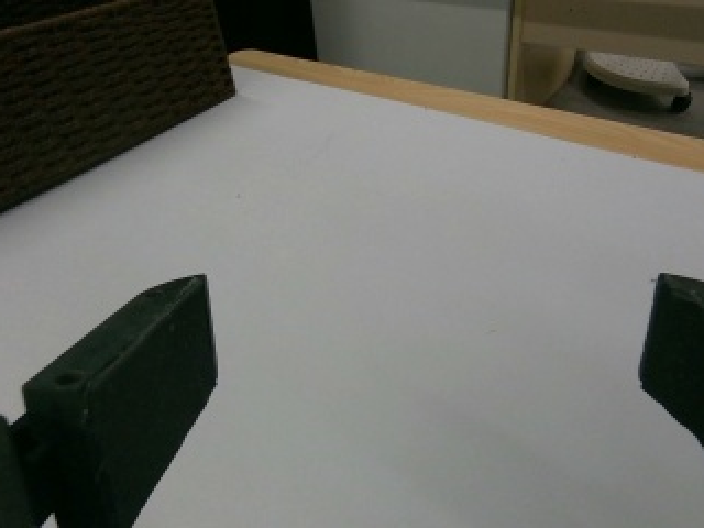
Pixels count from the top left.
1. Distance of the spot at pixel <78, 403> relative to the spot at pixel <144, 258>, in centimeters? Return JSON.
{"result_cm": 31.3}
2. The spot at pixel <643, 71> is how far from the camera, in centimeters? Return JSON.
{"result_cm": 156.7}
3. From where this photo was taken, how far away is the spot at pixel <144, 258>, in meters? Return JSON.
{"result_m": 0.351}
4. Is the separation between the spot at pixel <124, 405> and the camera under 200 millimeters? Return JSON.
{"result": true}
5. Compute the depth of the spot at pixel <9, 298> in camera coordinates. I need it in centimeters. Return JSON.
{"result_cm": 33.9}
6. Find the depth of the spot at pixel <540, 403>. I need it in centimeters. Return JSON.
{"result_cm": 22.4}
